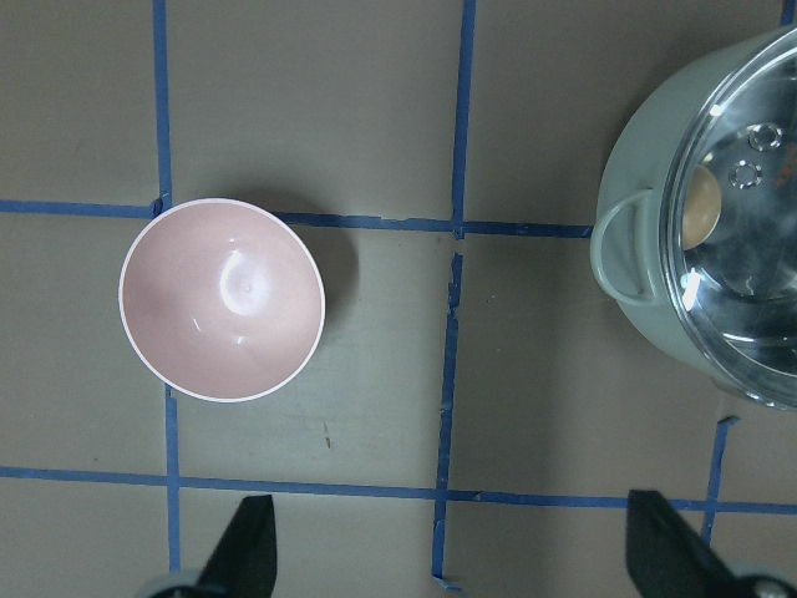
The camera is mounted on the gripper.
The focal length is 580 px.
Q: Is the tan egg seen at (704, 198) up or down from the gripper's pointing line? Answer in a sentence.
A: In gripper coordinates, the vertical direction toward the tan egg seen at (704, 198) is up.
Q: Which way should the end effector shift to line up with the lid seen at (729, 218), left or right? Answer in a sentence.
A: To reach the lid seen at (729, 218), the hand has to go right.
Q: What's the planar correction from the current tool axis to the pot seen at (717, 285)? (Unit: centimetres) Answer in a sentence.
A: To center the pot seen at (717, 285) on the tool axis, the gripper moves 22.3 centimetres to the right and 3.8 centimetres up.
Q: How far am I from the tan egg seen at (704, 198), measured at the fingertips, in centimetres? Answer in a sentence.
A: The separation between the fingertips and the tan egg seen at (704, 198) measures 32.7 centimetres.
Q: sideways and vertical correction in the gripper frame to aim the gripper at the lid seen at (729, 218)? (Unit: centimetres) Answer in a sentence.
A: Aligning the claw with the lid seen at (729, 218) in the end effector's frame takes 22.8 centimetres to the right and 8.8 centimetres up.
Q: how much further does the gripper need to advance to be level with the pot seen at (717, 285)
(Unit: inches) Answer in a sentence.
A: In the pointing direction, the distance still to close between the jaws and the pot seen at (717, 285) is 11.1 inches.
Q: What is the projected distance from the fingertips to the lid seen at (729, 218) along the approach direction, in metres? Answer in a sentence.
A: The axial distance from the jaws to the lid seen at (729, 218) is 0.281 metres.
